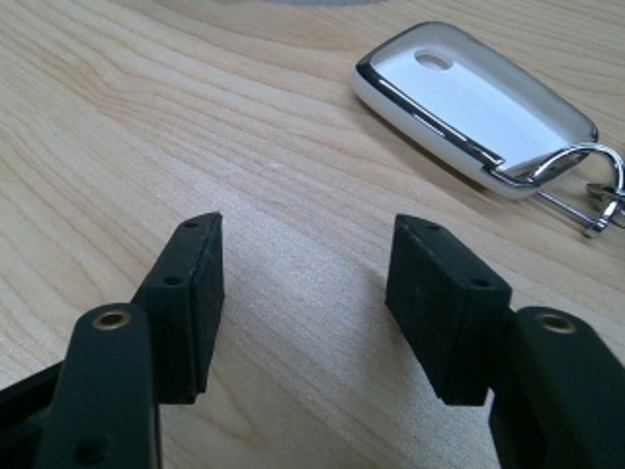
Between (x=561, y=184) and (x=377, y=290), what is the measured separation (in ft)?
0.226

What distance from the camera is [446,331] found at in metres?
0.076

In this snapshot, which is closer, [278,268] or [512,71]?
[278,268]

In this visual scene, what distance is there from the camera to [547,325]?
7.0cm

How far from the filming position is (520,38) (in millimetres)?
171

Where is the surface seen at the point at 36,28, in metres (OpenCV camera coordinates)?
(-0.107, -0.080, 0.154)

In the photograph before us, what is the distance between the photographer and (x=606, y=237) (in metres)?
0.127

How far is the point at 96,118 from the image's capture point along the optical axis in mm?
134

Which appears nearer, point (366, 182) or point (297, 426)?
point (297, 426)

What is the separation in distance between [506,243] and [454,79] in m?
0.053

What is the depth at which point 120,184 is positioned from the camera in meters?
0.122

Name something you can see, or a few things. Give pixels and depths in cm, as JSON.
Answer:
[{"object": "key fob", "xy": [469, 106], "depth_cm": 13.2}]

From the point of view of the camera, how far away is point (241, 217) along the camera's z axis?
4.70 inches

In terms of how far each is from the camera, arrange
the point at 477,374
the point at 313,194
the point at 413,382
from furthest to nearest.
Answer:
the point at 313,194
the point at 413,382
the point at 477,374

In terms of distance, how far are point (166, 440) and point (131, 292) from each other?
0.123ft

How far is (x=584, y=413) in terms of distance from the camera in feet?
0.171

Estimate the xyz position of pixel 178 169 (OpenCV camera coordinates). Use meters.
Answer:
(-0.041, -0.020, 0.126)

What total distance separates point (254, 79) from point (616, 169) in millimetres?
112
